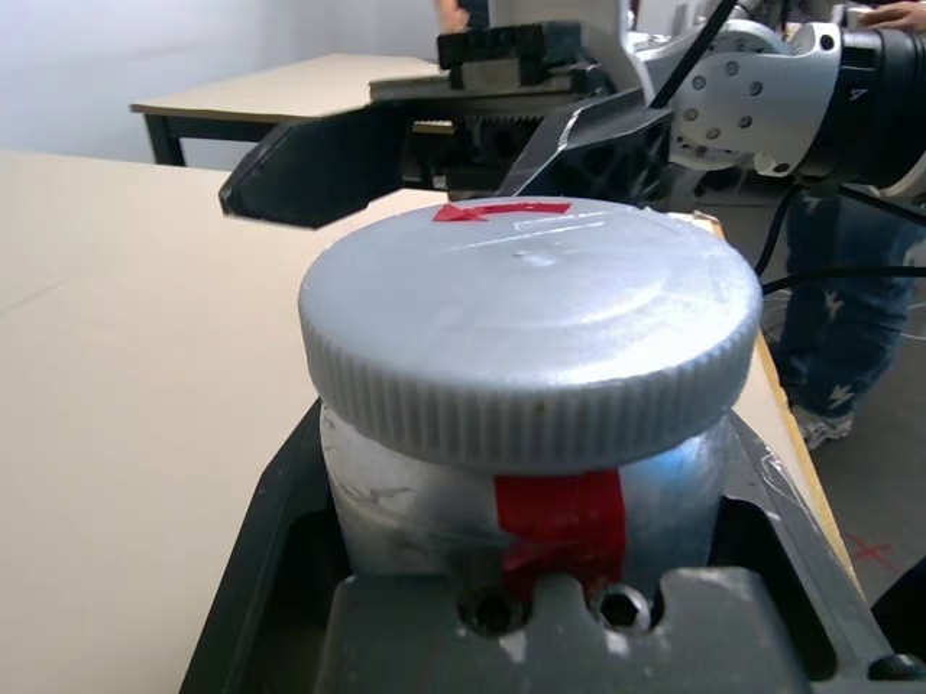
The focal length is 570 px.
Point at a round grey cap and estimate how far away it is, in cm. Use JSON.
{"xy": [531, 336], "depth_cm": 6.5}
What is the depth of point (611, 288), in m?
0.074
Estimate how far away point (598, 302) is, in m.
0.071
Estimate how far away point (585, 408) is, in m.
0.059
